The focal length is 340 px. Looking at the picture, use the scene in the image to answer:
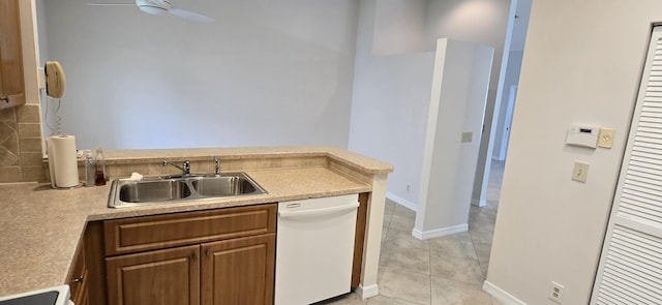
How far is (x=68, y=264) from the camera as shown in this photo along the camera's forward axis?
1.11 m

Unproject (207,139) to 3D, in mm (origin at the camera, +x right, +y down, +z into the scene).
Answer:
(-1769, -192, 4848)

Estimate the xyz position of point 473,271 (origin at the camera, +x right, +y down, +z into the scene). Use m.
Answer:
(1.23, 1.03, 2.93)

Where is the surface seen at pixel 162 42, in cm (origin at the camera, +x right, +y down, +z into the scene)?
(-216, -141, 434)

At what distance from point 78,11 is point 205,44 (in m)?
1.40

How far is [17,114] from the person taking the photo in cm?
178

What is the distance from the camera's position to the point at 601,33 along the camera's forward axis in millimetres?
1854

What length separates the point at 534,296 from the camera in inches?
89.0

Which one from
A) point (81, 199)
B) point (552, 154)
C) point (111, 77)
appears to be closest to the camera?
point (81, 199)

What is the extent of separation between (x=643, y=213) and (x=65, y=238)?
2.65 metres

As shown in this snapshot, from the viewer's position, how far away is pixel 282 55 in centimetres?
514

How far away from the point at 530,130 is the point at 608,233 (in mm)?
724

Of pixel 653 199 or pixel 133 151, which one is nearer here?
pixel 653 199

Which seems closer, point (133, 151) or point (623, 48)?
point (623, 48)

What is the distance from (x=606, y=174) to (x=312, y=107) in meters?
4.20

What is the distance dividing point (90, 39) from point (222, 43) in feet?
4.99

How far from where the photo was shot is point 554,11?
2.06 m

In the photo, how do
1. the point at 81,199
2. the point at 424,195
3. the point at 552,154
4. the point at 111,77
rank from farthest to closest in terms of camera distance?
the point at 111,77 > the point at 424,195 > the point at 552,154 > the point at 81,199

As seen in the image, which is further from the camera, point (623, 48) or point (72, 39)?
point (72, 39)

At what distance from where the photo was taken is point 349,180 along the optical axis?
2.37 m

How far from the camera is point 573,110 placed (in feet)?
6.55

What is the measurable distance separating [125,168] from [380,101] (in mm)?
3685

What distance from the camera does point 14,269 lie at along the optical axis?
106 centimetres
